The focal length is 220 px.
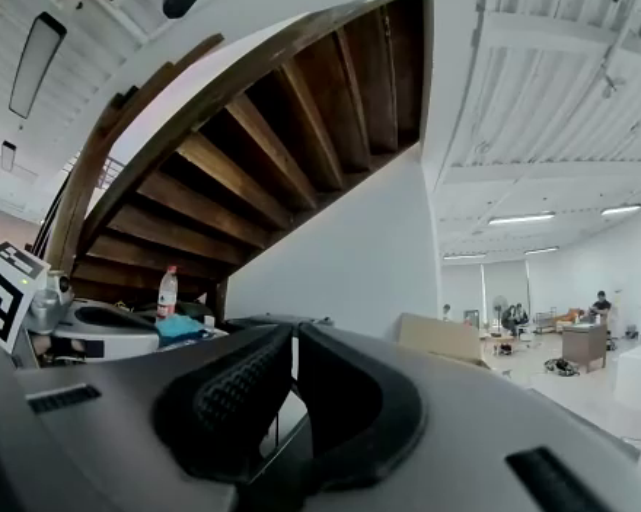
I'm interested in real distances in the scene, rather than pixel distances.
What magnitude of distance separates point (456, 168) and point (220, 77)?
2.42 meters

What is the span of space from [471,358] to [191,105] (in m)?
2.03

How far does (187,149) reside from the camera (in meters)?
0.77

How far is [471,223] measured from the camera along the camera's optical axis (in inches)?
141.60

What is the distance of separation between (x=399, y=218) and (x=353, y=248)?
16.86 inches

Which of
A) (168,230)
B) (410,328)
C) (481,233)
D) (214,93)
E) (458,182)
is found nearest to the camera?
(214,93)

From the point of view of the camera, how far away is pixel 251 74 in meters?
0.62

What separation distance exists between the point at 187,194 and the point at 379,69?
125.9cm

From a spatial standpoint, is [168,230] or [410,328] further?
[410,328]

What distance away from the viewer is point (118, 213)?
83.5 centimetres

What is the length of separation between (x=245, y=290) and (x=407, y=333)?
1.32 m

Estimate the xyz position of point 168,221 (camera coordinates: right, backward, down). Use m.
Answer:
(-0.913, -1.139, -0.183)

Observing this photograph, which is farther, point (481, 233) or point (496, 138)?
point (481, 233)

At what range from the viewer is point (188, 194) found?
1058mm

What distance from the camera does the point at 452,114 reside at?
1159mm

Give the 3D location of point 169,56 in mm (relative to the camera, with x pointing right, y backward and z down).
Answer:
(-773, -701, -1018)

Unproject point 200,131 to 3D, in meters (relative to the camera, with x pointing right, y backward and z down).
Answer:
(-0.555, -0.830, -0.568)

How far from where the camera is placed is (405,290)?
1598 millimetres

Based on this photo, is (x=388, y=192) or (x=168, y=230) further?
(x=388, y=192)

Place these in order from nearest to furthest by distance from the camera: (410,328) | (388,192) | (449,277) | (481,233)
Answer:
1. (410,328)
2. (388,192)
3. (481,233)
4. (449,277)

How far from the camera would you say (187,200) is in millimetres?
1053

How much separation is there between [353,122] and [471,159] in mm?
1644

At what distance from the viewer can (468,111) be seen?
1.11 m
